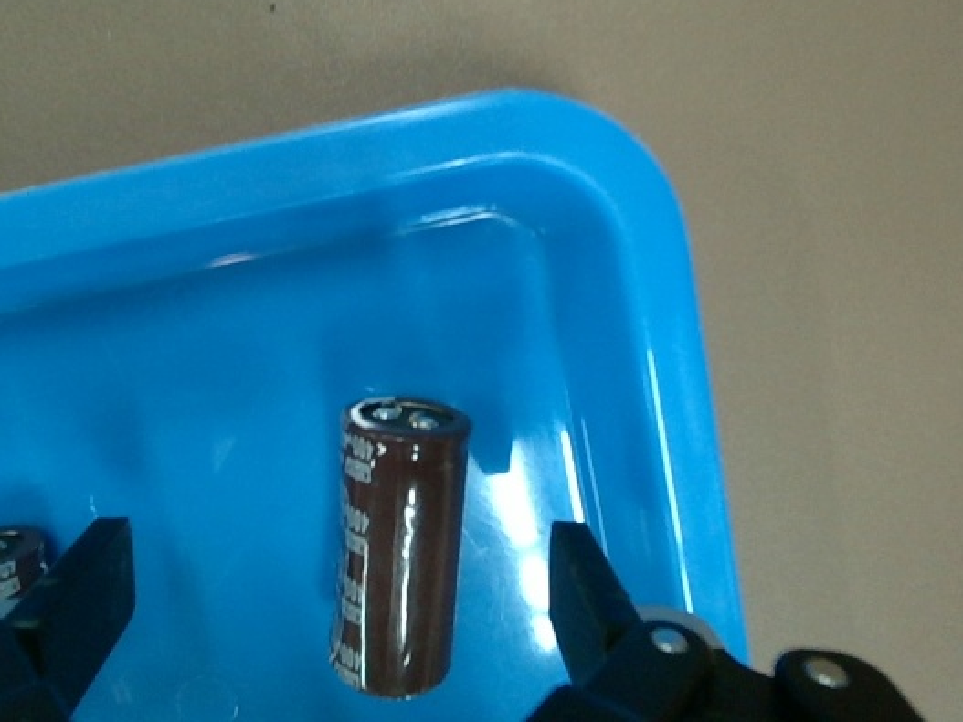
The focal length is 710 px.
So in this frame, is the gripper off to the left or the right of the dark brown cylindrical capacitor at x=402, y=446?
left

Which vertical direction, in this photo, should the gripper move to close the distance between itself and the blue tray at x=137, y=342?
up

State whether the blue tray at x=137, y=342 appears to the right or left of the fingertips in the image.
left

